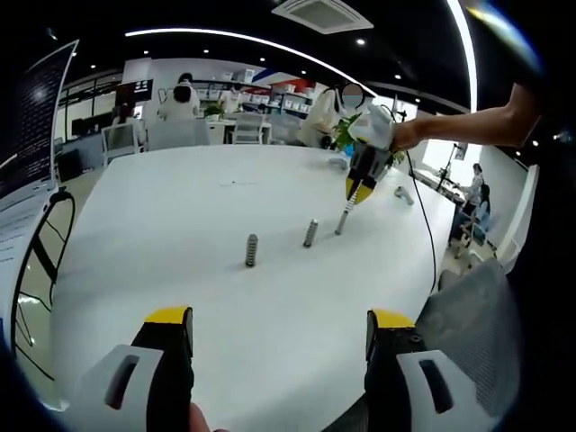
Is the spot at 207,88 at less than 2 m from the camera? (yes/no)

No.

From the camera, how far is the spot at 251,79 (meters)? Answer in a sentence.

I'd say 4.32 m.

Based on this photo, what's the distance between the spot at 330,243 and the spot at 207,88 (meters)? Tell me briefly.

Around 5.63 m.

